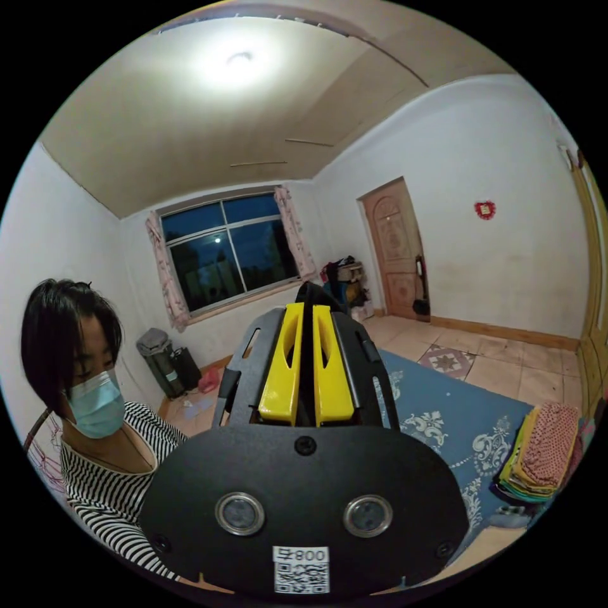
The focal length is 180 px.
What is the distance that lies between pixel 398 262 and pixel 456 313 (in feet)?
4.73

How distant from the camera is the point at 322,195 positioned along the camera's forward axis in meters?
4.00

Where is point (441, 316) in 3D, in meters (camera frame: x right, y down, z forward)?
(2.424, 0.127, 2.535)

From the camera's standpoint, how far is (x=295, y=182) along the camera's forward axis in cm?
379.9

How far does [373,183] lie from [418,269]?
6.018ft

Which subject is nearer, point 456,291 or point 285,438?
point 285,438

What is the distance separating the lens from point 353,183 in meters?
3.11

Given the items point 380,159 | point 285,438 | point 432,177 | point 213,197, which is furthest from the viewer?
point 213,197

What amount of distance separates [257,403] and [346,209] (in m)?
4.32

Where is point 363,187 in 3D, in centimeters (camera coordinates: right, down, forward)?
(122.3, -246.9, 296.8)

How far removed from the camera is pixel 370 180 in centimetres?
275.7

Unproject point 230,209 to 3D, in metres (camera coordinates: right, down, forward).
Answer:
(-1.636, -2.281, 3.481)

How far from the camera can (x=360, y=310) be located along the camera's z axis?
384.0cm

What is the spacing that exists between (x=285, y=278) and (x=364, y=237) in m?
1.98

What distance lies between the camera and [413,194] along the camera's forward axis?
218.0cm

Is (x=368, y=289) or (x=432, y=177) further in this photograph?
(x=368, y=289)

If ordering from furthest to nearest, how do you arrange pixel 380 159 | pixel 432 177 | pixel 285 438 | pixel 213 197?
pixel 213 197, pixel 380 159, pixel 432 177, pixel 285 438

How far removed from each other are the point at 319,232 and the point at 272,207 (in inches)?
53.63

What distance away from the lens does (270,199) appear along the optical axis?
156.04 inches

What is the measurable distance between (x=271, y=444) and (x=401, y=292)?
378.8 centimetres

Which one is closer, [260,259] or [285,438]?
[285,438]

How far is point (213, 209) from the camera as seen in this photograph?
335.8cm

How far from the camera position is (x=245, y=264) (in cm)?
344.3
